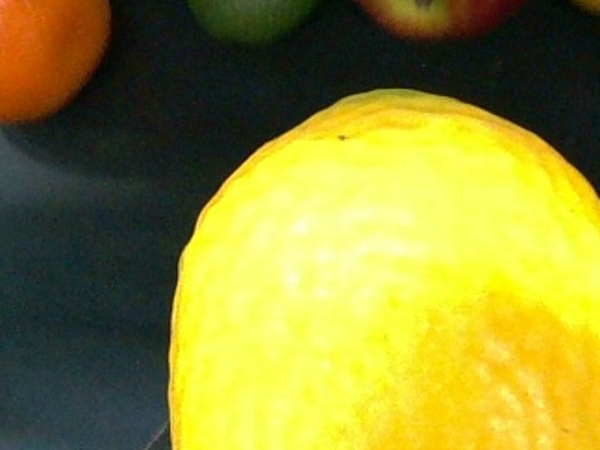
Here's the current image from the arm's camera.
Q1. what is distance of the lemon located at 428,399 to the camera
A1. 6.2 centimetres

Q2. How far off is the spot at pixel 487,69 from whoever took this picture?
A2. 30.6 centimetres

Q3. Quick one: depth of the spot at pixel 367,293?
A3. 6.4 centimetres

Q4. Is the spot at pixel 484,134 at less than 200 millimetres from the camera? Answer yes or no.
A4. Yes

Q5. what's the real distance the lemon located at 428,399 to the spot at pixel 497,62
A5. 26.8 centimetres

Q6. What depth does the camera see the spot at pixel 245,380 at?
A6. 6.7 centimetres

